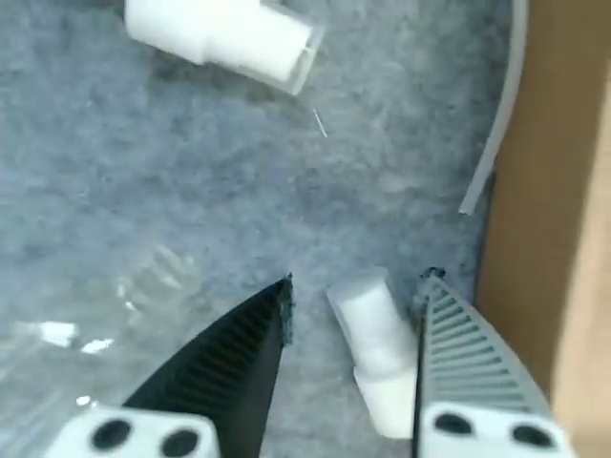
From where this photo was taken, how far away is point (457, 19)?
0.115 meters
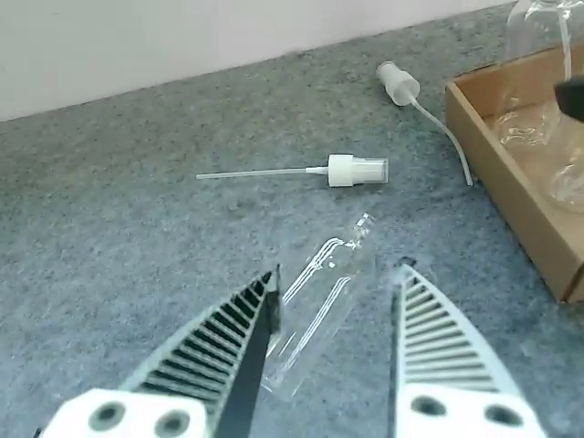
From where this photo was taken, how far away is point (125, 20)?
0.398 meters
